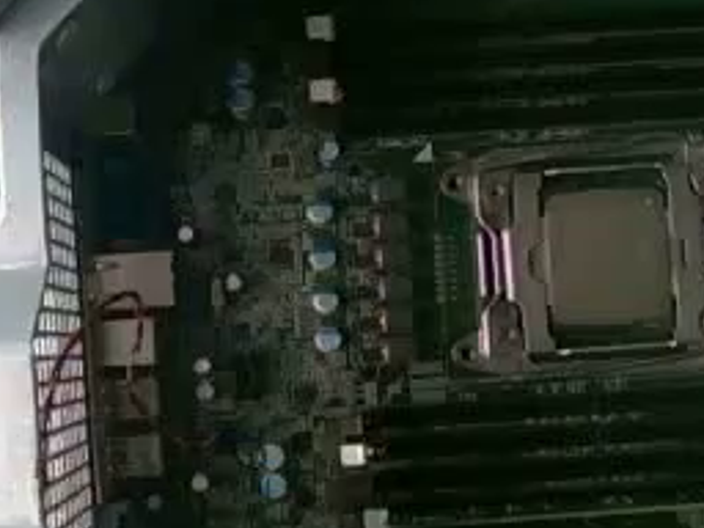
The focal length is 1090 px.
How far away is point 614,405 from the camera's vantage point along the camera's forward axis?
35.4 cm

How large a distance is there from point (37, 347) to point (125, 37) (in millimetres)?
118

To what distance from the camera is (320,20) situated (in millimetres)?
345

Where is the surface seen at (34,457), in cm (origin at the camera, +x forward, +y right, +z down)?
(20.2, -5.9, 3.6)

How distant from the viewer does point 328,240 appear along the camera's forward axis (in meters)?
0.36

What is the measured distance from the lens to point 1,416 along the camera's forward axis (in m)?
0.20

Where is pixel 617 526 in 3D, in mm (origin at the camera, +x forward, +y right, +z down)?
(355, 87, 86)

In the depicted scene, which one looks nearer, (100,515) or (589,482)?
(100,515)

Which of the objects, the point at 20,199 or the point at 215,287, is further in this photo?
the point at 215,287

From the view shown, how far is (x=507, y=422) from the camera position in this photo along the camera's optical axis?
1.159 ft

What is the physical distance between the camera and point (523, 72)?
363 millimetres

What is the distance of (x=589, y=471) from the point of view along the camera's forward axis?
0.35 metres

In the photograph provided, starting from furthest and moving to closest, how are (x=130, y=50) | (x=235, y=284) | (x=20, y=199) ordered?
(x=235, y=284) → (x=130, y=50) → (x=20, y=199)

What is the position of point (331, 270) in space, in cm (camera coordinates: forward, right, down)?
(35.6, -0.7, 0.2)

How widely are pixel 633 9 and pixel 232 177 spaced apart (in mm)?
144

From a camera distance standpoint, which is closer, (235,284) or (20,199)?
(20,199)

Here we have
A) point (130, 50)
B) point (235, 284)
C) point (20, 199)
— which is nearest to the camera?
point (20, 199)

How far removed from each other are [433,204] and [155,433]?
0.12 m

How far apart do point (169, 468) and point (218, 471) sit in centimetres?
1.6

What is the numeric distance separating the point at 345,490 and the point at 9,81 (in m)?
0.18

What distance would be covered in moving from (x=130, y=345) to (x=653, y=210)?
0.563 ft

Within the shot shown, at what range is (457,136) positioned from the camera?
0.36 meters

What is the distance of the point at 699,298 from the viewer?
0.35m
